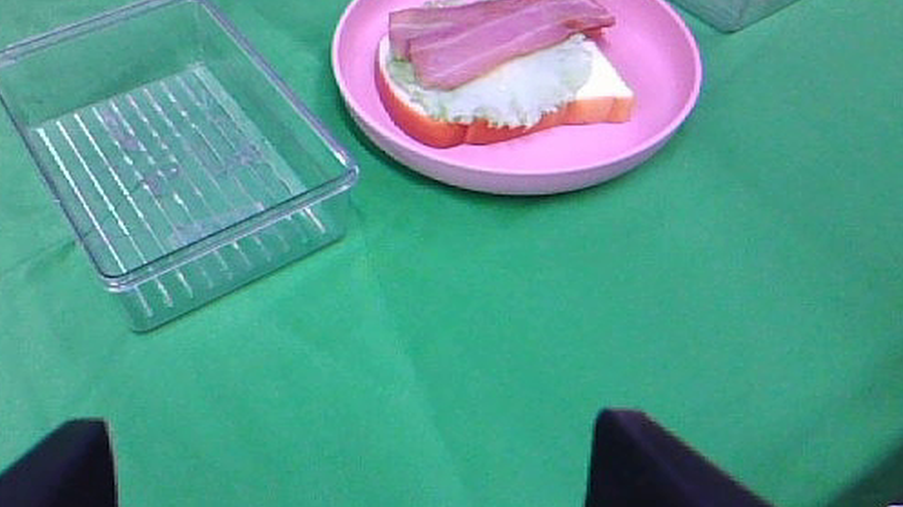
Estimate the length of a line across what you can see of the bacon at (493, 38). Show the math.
Physical span ≈ 13.3 cm
Edges: (395, 54), (612, 19)
Apparent span = √((612 - 395)² + (54 - 19)²) = 220 px
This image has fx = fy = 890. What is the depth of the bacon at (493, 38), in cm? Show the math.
Depth = focal length · physical span / apparent span = 890 · 13.3 / 220 = 53.8 cm
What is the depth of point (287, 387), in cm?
41.5
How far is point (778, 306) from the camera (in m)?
0.440
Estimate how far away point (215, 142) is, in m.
0.521
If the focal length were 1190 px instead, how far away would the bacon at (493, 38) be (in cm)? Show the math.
Depth = focal length · physical span / apparent span = 1190 · 13.3 / 220 = 71.9 cm
